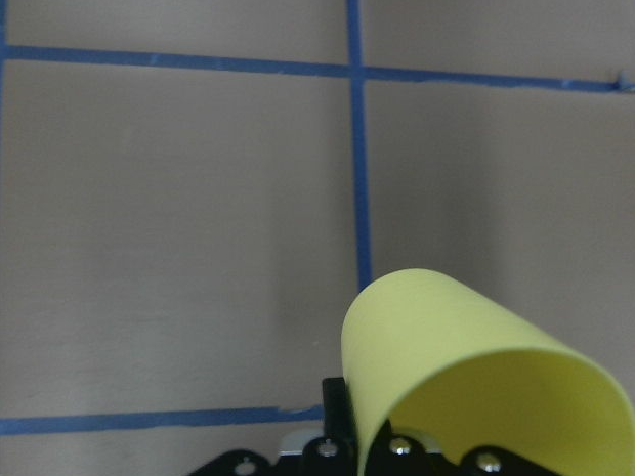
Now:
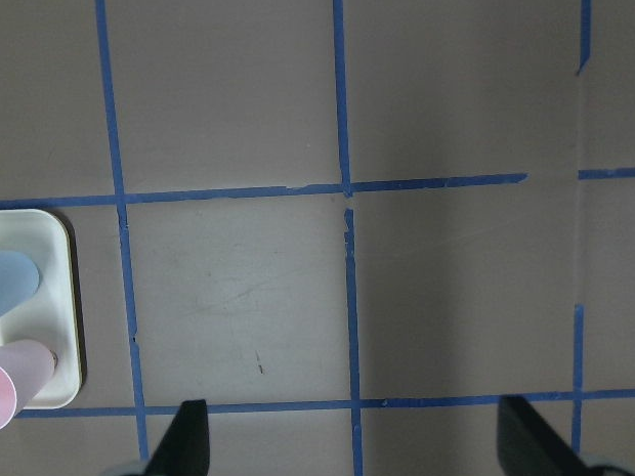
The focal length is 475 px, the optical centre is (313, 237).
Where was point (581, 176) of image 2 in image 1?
out of view
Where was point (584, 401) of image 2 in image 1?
out of view
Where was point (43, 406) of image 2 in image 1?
out of view
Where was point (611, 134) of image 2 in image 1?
out of view
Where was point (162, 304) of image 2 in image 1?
out of view
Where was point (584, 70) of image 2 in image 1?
out of view
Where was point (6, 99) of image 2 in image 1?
out of view
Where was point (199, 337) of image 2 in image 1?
out of view
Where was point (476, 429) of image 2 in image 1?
out of view
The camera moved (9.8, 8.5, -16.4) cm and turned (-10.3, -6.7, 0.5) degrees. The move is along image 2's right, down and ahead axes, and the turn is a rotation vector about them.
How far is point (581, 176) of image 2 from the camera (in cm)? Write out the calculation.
Same point in image 1: out of view, so can't triangulate
Depth ≈ 48.7 cm
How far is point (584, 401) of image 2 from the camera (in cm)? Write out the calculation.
Same point in image 1: out of view, so can't triangulate
Depth ≈ 51.7 cm
